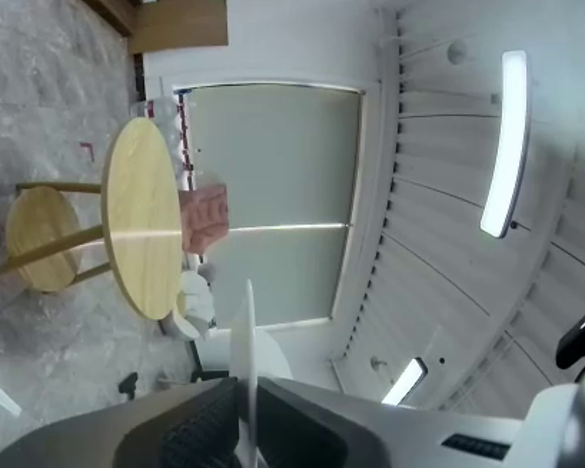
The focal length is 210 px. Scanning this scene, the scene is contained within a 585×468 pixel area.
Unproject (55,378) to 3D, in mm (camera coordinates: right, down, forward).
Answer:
(-1049, 618, 460)

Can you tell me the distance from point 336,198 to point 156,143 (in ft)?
8.281

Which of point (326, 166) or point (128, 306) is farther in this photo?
point (326, 166)

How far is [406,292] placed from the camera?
7.878 ft

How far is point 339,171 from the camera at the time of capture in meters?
2.780

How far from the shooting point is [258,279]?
2.947 metres

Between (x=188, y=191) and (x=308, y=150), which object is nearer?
(x=188, y=191)

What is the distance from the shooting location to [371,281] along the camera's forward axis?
309.3 cm

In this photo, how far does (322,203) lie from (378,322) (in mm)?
1794

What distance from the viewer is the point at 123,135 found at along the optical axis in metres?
0.346

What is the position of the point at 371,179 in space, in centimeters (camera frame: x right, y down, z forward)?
(97.1, -67.7, 270.2)

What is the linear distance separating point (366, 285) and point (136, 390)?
309.4 centimetres

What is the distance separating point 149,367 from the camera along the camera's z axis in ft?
4.784

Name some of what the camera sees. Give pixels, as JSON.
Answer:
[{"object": "plate", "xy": [248, 367]}, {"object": "wooden stool", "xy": [39, 241]}]

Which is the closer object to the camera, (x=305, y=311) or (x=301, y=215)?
(x=301, y=215)

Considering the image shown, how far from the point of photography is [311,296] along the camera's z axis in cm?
326.1

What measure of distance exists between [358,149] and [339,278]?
179.6cm

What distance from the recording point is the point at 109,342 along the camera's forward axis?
97.2 cm
